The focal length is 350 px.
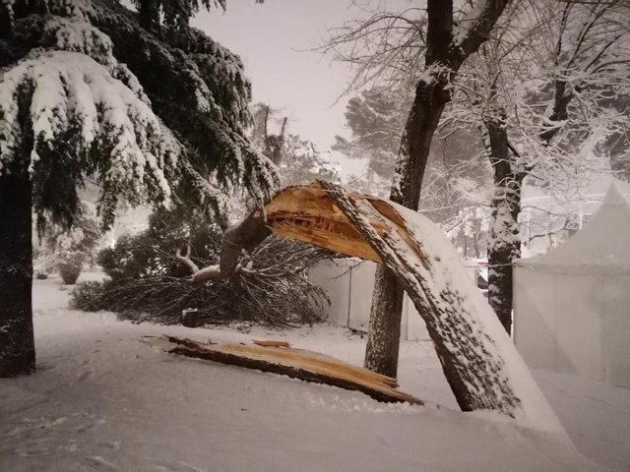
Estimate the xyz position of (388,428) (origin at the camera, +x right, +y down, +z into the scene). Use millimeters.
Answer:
(561, 1472, 2691)

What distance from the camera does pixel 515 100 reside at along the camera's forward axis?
7121mm

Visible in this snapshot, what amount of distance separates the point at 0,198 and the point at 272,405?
144 inches

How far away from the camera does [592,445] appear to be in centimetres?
387

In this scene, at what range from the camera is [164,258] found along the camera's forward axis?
10.2m

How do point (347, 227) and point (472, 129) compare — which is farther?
point (472, 129)

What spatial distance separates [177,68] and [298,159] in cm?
1457

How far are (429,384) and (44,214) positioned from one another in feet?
22.2

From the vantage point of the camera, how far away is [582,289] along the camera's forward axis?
6.41 meters

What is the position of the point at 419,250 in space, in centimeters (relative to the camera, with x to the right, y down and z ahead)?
(106, 14, 356)

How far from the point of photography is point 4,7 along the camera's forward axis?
3486mm

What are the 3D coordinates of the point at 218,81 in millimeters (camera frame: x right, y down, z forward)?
(-1343, -2147, 4871)

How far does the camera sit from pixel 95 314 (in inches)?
376

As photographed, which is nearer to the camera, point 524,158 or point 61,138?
point 61,138

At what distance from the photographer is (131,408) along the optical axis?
9.76 feet

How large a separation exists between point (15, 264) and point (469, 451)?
4.73m

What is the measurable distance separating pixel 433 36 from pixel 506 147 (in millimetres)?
4335

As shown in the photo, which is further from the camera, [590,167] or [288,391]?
[590,167]

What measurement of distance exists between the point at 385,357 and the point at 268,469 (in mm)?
2716

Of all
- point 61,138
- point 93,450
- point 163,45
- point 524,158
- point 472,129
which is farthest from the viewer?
point 472,129

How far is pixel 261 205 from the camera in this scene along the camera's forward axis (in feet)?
15.3

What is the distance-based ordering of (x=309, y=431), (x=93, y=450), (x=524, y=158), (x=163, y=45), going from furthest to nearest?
1. (x=524, y=158)
2. (x=163, y=45)
3. (x=309, y=431)
4. (x=93, y=450)

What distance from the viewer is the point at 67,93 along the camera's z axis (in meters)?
2.87
